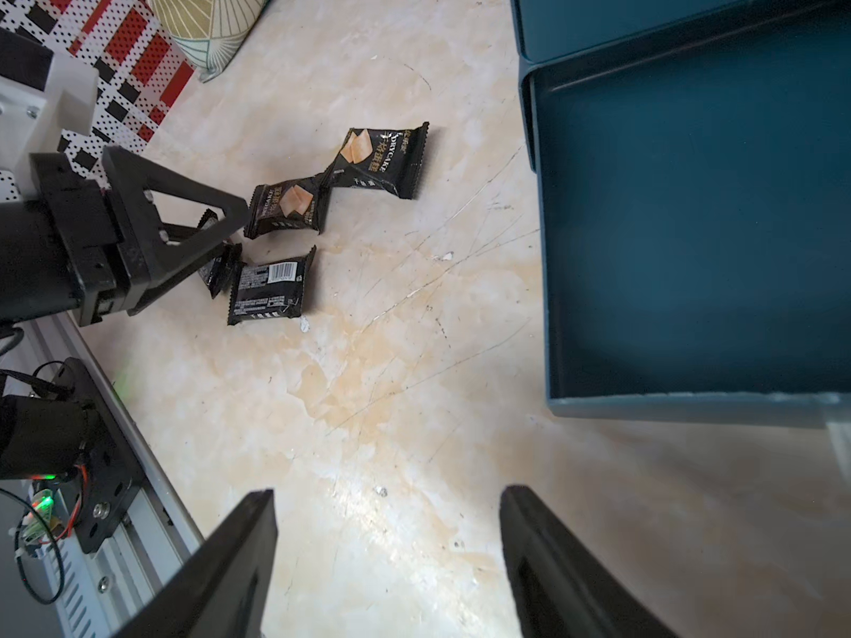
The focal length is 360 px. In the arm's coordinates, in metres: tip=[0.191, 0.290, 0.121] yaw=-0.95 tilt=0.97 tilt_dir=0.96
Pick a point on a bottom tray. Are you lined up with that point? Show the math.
Bottom tray: at (697, 221)
Going straight down, the gripper lands at: (475, 505)
Error right in the image ≈ 0.126 m
Error up in the image ≈ 0.123 m
Image right, in the arm's axes = (cos(yaw), sin(yaw)) = (cos(-0.95), sin(-0.95)) = (0.582, -0.813)
Image up, in the arm's axes = (-sin(yaw), cos(yaw)) = (0.813, 0.582)
Move = error right × image right + error up × image up = 0.126 × (0.582, -0.813) + 0.123 × (0.813, 0.582) = (0.173, -0.031) m
New position = tip + move = (0.191, 0.290) + (0.173, -0.031) = (0.364, 0.259) m
Distance to move = √(0.173² + (-0.031)²) = 0.176 m
Lined up (within 0.02 m)? 0.176 ≥ 0.02, so no
